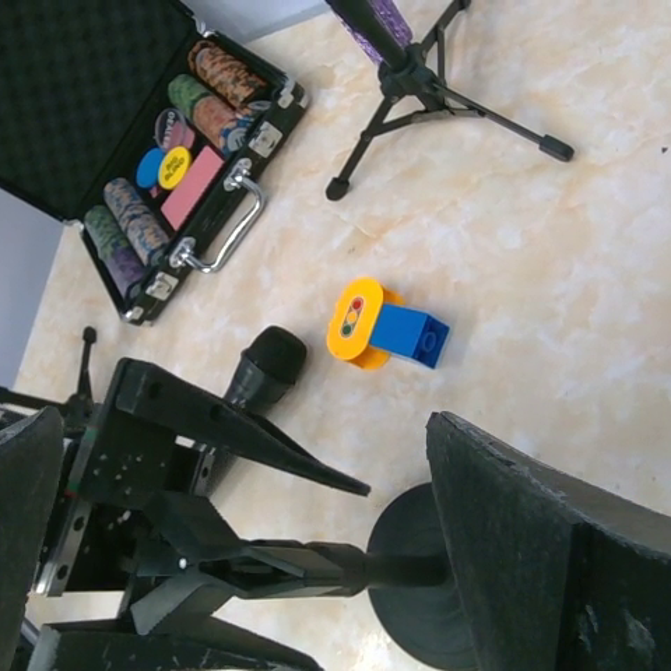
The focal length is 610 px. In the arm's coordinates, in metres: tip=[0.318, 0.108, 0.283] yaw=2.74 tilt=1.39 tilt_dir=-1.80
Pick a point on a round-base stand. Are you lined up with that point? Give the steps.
Round-base stand: at (418, 611)
Going straight down, the gripper lands at: (578, 536)
Offset right in the image ≈ -0.097 m
Offset up in the image ≈ -0.035 m
Image right, in the arm's axes = (cos(yaw), sin(yaw)) = (cos(2.74), sin(2.74)) = (-0.920, 0.391)
Image up, in the arm's axes = (-sin(yaw), cos(yaw)) = (-0.391, -0.920)
Move = offset right × image right + offset up × image up = -0.097 × (-0.920, 0.391) + (-0.035) × (-0.391, -0.920) = (0.103, -0.006) m
Target = tip + move = (0.318, 0.108) + (0.103, -0.006) = (0.421, 0.102) m
Distance to move = √(0.103² + (-0.006)²) = 0.103 m
Lined up (within 0.02 m)? 0.103 ≥ 0.02, so no
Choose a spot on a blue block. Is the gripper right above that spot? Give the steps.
Blue block: at (410, 334)
Going straight down, the gripper lands at: (578, 536)
Offset right in the image ≈ -0.067 m
Offset up in the image ≈ 0.133 m
Image right, in the arm's axes = (cos(yaw), sin(yaw)) = (cos(2.74), sin(2.74)) = (-0.920, 0.391)
Image up, in the arm's axes = (-sin(yaw), cos(yaw)) = (-0.391, -0.920)
Move = offset right × image right + offset up × image up = -0.067 × (-0.920, 0.391) + 0.133 × (-0.391, -0.920) = (0.010, -0.149) m
Target = tip + move = (0.318, 0.108) + (0.010, -0.149) = (0.328, -0.041) m
Distance to move = √(0.010² + (-0.149)²) = 0.149 m
Lined up (within 0.02 m)? 0.149 ≥ 0.02, so no
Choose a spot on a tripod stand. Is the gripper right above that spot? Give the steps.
Tripod stand: at (406, 76)
Going straight down, the gripper lands at: (578, 536)
Offset right in the image ≈ -0.023 m
Offset up in the image ≈ 0.305 m
Image right, in the arm's axes = (cos(yaw), sin(yaw)) = (cos(2.74), sin(2.74)) = (-0.920, 0.391)
Image up, in the arm's axes = (-sin(yaw), cos(yaw)) = (-0.391, -0.920)
Move = offset right × image right + offset up × image up = -0.023 × (-0.920, 0.391) + 0.305 × (-0.391, -0.920) = (-0.098, -0.290) m
Target = tip + move = (0.318, 0.108) + (-0.098, -0.290) = (0.220, -0.182) m
Distance to move = √((-0.098)² + (-0.290)²) = 0.306 m
Lined up (within 0.02 m)? 0.306 ≥ 0.02, so no
